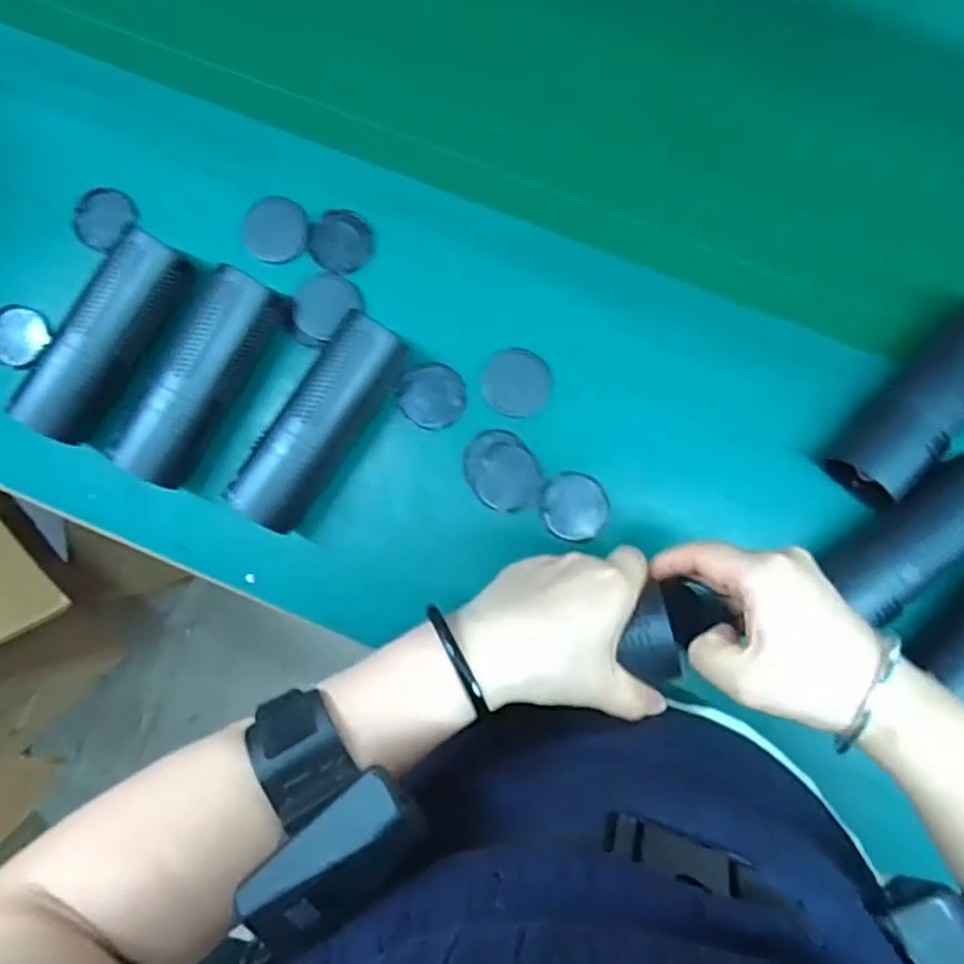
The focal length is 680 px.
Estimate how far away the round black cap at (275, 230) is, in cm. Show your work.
Opposite edges: (275, 196), (275, 264)
Actual size ≈ 5.3 cm
Size in pixels = 264 - 196 = 68 px
Depth = focal length · actual size / size in pixels = 680 · 5.3 / 68 = 53.0 cm
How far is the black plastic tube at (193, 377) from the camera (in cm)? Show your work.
Opposite edges: (255, 279), (142, 479)
Actual size ≈ 17.0 cm
Size in pixels = √((255 - 142)² + (479 - 279)²) = 230 px
Depth = focal length · actual size / size in pixels = 680 · 17.0 / 230 = 50.3 cm
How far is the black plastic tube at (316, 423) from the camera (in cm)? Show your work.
Opposite edges: (384, 328), (252, 522)
Actual size ≈ 17.2 cm
Size in pixels = √((384 - 252)² + (522 - 328)²) = 235 px
Depth = focal length · actual size / size in pixels = 680 · 17.2 / 235 = 49.8 cm
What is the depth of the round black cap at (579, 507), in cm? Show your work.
Opposite edges: (573, 471), (573, 543)
Actual size ≈ 5.3 cm
Size in pixels = 543 - 471 = 72 px
Depth = focal length · actual size / size in pixels = 680 · 5.3 / 72 = 50.1 cm
